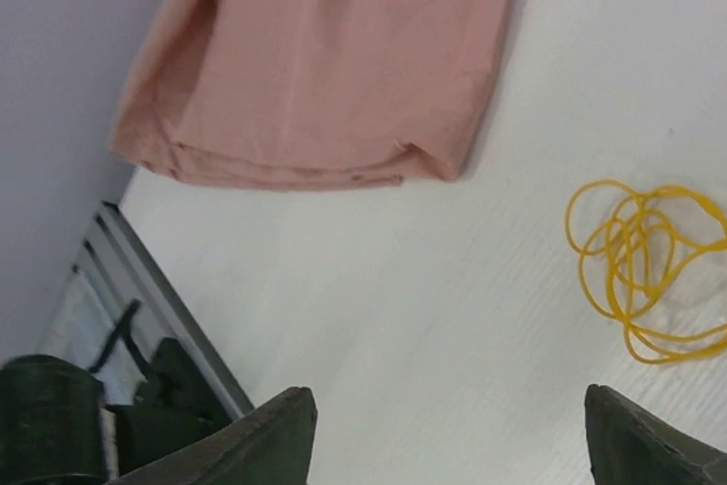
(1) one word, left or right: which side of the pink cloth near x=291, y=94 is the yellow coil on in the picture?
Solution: Right
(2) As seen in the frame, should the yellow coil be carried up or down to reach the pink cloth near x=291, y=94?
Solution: Up
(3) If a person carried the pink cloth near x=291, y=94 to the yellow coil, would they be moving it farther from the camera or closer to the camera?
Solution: Closer
